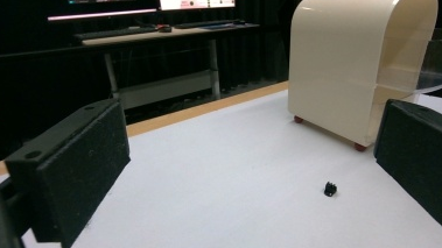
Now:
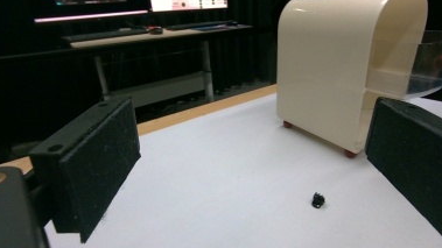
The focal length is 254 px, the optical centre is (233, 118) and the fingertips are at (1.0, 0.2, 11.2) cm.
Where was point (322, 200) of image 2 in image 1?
[334, 189]
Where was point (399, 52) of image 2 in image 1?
[410, 49]
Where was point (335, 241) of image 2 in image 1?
[347, 226]
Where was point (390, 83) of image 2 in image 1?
[400, 79]
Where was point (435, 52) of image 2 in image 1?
out of view
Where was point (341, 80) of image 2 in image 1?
[352, 77]
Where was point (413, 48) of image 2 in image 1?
[423, 45]
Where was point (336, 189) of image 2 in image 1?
[347, 179]
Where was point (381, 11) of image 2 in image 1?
[393, 9]
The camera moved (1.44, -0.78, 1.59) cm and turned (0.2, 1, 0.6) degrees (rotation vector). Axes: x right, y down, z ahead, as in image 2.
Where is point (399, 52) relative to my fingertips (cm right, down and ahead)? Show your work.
Match in image 1: (410, 49)
Lens distortion: small
Without the rotation = (410, 49) rotated by (-0.2, -1, -0.6) degrees = (403, 49)
Disparity in x = 403 - 399 = 4 px, too small to triangulate
Estimated depth ≈ 26.2 cm
Right of the camera ≈ 17.3 cm
Down from the camera ≈ -6.8 cm
Offset = (right, down, depth) - fingertips = (17.3, -6.8, 26.2) - (1.0, 0.2, 11.2) = (16.3, -7.0, 15.0) cm
Would closing now pinch that exact spot? no
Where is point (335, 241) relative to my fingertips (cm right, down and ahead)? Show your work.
Match in image 1: (347, 226)
Lens distortion: small
Without the rotation = (347, 226) rotated by (-0.2, -1, -0.6) degrees = (343, 225)
Disparity in y = 225 - 241 = -16 px
Pixels from centre = 225 - 118 = 107 px
Depth = (focal length × move down - pixels from centre × move ahead) / disparity = (254 × (-0.78) - 107 × 1.59) / (-16) = (-198.12 - 170.13) / (-16) = -368.25 / (-16) = 23.0 cm
Right of the camera ≈ 9.3 cm
Down from the camera ≈ 11.3 cm
Offset = (right, down, depth) - fingertips = (9.3, 11.3, 23.0) - (1.0, 0.2, 11.2) = (8.3, 11.1, 11.8) cm
Would closing now pinch that exact spot? no
